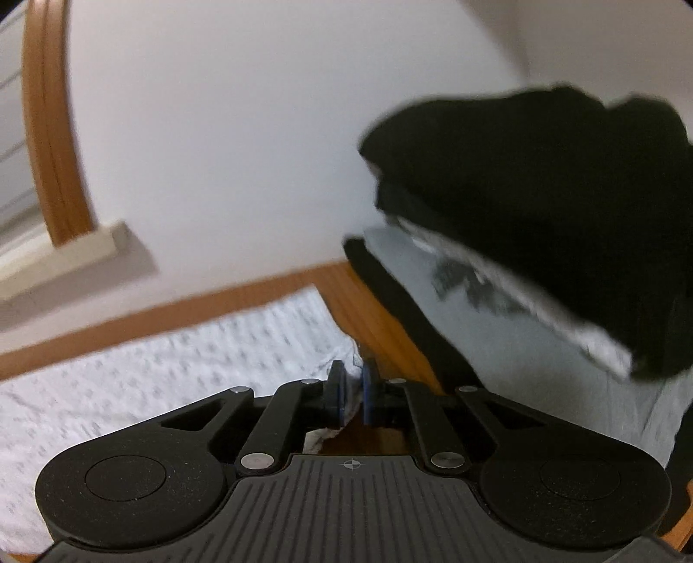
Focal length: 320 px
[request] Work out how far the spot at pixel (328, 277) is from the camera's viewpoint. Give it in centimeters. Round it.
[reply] 36 cm
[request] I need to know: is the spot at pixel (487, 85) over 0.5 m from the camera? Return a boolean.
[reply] false
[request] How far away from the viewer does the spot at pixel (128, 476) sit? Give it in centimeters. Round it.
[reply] 4 cm
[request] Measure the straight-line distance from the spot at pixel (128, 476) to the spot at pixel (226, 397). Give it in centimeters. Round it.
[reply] 4 cm
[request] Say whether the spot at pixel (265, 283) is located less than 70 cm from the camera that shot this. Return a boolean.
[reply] true
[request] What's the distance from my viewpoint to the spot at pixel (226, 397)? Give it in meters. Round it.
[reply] 0.08 m
